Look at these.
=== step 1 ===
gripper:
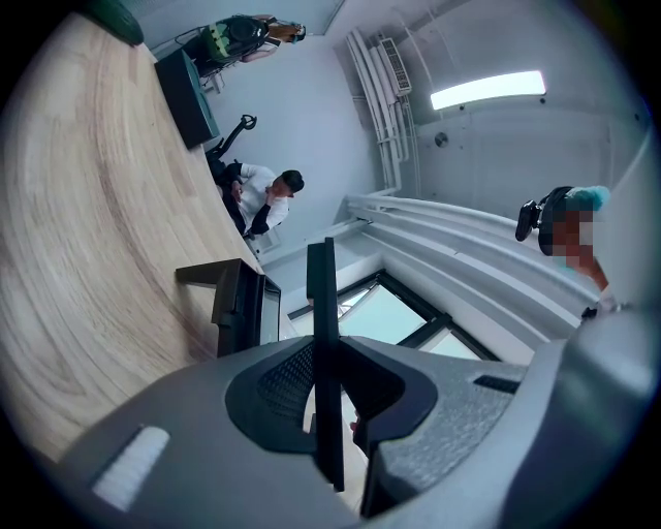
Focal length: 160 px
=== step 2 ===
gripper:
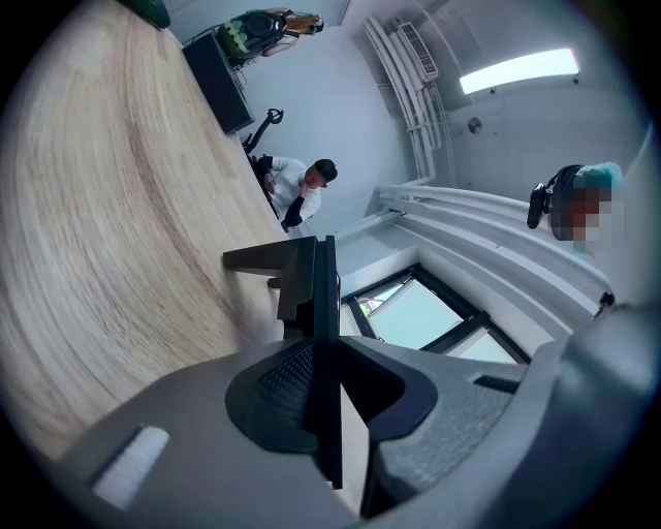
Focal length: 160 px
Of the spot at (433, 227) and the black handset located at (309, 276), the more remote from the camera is the spot at (433, 227).
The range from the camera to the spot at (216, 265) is 12.4 centimeters.
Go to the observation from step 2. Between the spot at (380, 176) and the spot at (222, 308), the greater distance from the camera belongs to the spot at (380, 176).
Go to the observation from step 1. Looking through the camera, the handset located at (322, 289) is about 11.1 centimeters away.
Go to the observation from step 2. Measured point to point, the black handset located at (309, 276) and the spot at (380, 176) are 264.2 centimeters apart.
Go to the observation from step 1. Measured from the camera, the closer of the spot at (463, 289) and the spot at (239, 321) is the spot at (239, 321).
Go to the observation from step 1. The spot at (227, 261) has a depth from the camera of 13.8 centimeters.
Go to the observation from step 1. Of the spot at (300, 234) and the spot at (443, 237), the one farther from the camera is the spot at (300, 234).
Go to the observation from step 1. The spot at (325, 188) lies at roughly 230.0 centimeters from the camera.
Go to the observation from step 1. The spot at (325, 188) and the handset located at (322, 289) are 247.7 centimeters apart.
